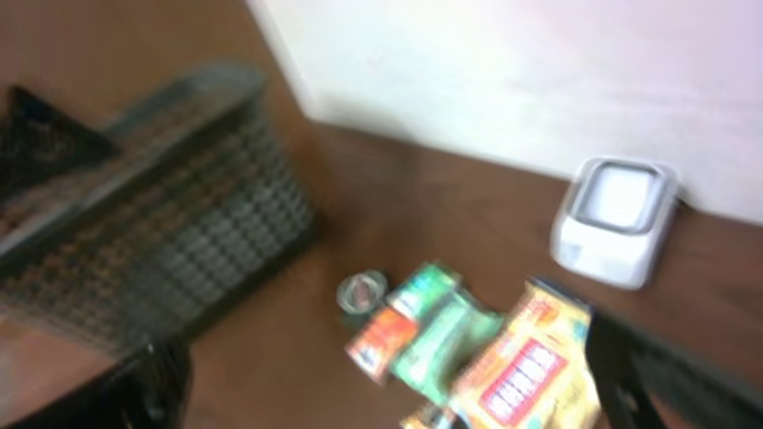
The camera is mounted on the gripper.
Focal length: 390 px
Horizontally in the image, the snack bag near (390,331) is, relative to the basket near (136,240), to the right.
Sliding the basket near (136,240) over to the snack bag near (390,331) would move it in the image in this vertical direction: down.
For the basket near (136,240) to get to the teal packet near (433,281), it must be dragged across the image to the right.
